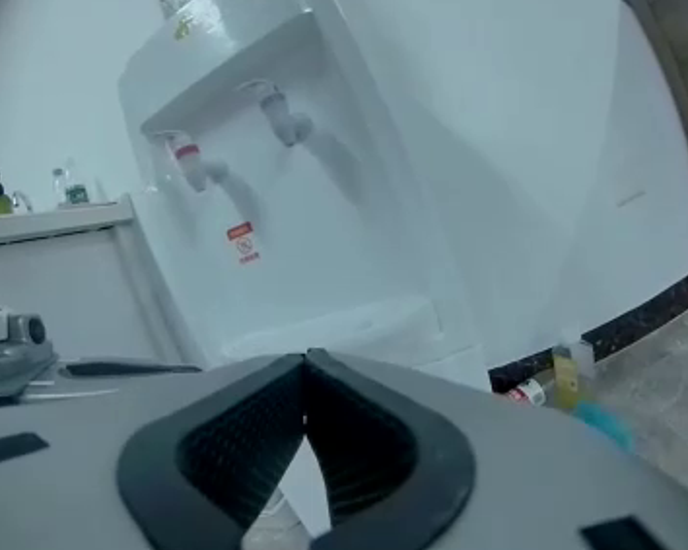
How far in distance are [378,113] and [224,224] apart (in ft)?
0.68

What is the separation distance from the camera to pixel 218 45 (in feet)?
0.71

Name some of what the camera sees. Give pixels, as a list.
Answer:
- water dispenser [267, 175]

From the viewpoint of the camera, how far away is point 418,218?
24.2 centimetres

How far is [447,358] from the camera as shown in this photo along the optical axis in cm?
28.1

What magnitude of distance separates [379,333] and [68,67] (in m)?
1.27

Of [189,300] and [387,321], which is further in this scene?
[189,300]

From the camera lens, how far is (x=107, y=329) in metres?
0.63

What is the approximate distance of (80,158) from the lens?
0.68 meters

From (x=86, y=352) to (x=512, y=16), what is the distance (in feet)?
3.87

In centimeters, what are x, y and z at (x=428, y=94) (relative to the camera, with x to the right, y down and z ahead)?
(16.7, -32.5, 47.0)

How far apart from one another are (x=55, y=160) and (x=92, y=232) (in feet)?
1.57

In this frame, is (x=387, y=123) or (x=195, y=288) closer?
(x=387, y=123)

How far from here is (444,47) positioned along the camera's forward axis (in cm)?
43.3

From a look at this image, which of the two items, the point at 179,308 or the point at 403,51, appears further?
the point at 179,308

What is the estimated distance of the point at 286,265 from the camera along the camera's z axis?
1.027 ft

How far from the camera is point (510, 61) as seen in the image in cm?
42.0

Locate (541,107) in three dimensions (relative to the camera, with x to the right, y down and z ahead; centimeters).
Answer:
(37.7, -28.4, 43.9)
